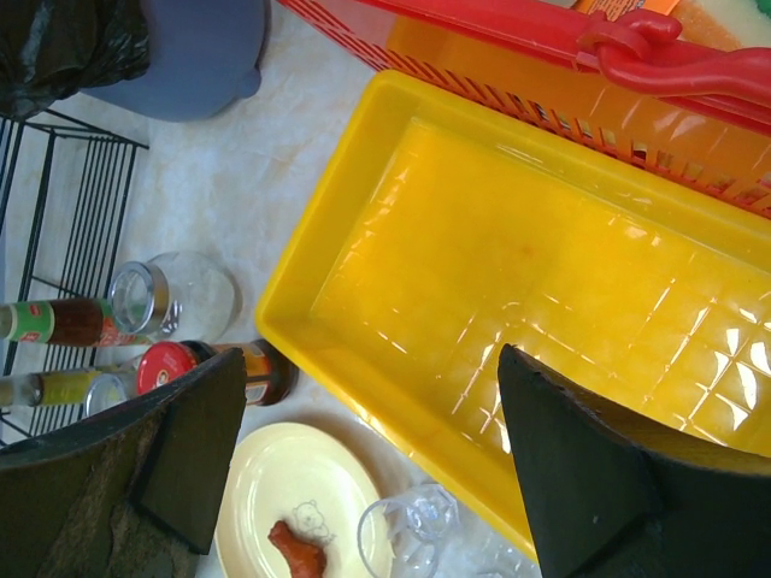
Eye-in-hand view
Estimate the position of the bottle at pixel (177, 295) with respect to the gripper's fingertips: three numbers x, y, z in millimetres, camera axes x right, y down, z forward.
(-191, -18, 291)
